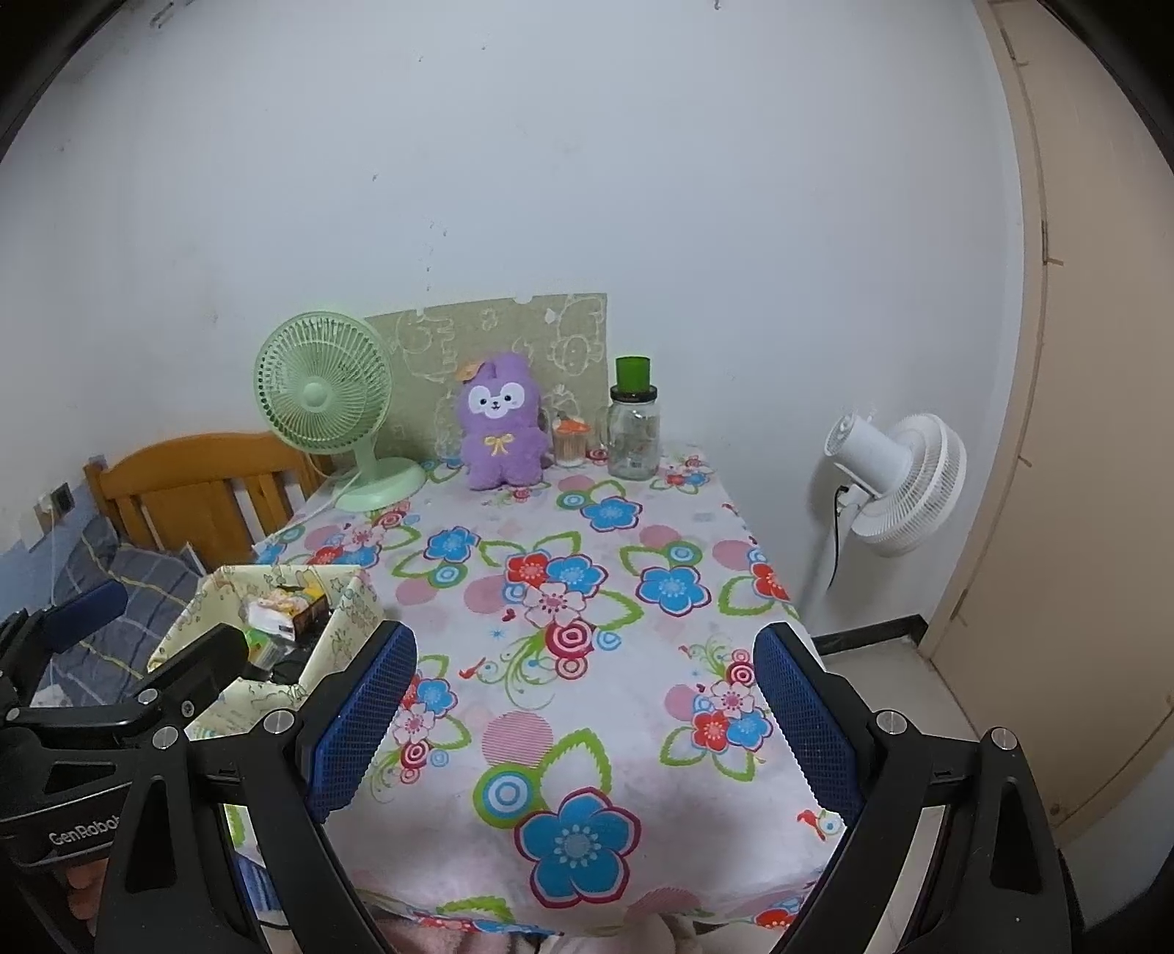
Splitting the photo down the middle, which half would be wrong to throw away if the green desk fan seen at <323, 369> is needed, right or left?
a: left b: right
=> a
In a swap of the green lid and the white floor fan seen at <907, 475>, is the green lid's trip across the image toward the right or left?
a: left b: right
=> b
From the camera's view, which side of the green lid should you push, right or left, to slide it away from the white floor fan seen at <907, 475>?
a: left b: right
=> b
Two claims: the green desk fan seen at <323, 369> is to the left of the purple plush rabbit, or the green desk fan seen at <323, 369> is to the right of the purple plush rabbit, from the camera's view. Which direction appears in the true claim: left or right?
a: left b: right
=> a
